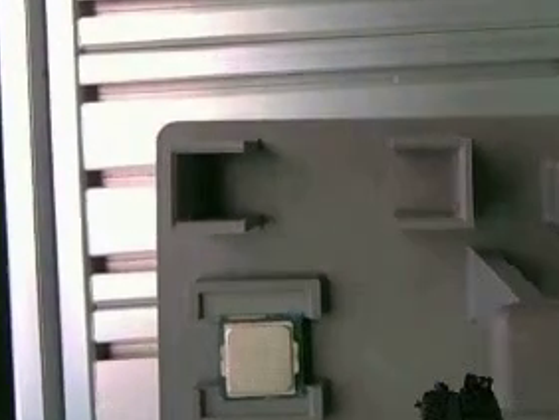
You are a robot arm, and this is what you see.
| lens-to-cpu @ (256, 357) distance | 0.36 m |
| camera depth of the tray @ (375, 286) | 0.36 m |
| range to point (476, 76) | 0.36 m |
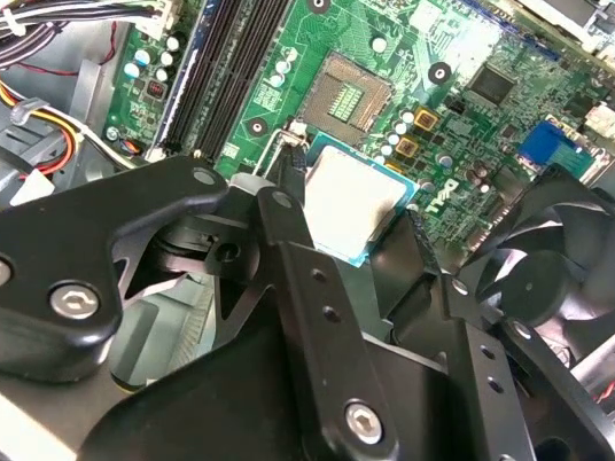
| lens-to-point (554, 96) distance | 0.25 m |
| camera depth of the black fan @ (554, 281) | 0.19 m |
| range to the green motherboard @ (485, 39) | 0.24 m |
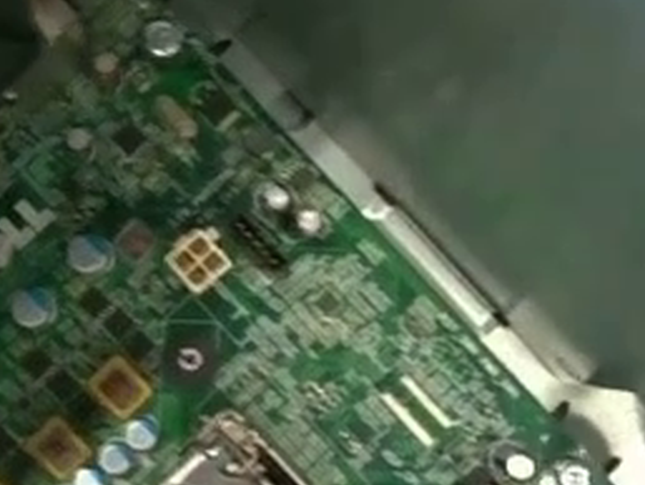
| lens-to-point (618, 430) distance | 0.24 m |
| camera depth of point (495, 131) | 0.16 m |
| range to point (109, 481) | 0.21 m |
